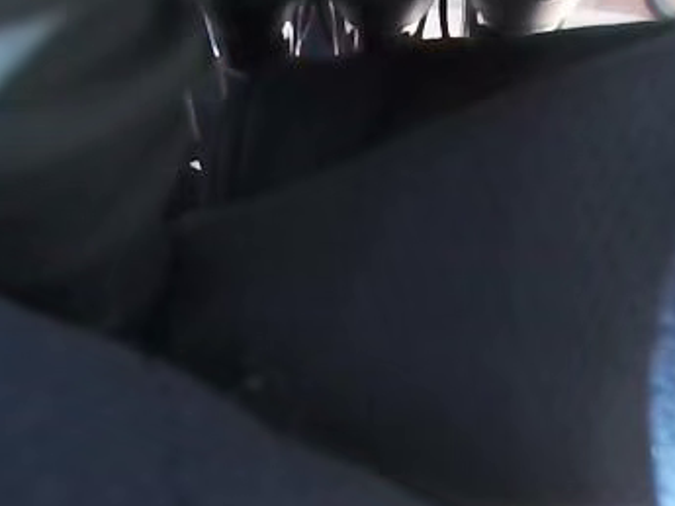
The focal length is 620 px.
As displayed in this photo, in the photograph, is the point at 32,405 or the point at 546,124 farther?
the point at 546,124

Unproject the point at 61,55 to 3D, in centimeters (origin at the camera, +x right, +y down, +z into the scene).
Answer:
(-2.3, -1.6, 5.3)

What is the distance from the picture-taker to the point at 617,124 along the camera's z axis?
0.251 ft

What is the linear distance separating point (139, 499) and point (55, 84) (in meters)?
0.037

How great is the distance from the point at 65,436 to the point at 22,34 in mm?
33

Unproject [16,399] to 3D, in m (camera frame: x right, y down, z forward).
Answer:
(-0.029, 0.013, 0.052)

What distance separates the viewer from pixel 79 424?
0.174ft

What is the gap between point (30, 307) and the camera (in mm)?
62

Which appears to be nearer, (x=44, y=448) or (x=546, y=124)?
(x=44, y=448)

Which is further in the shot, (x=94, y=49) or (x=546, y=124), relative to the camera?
(x=546, y=124)

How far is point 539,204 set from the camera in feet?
0.243

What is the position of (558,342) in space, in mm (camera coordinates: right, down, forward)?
(24, 10, 70)

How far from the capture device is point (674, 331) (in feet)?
0.231

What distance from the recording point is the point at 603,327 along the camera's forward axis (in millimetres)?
71

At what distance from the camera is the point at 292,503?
2.29 inches

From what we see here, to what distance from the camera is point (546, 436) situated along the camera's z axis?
0.225ft

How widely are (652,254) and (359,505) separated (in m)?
0.043

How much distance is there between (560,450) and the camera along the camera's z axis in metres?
0.069
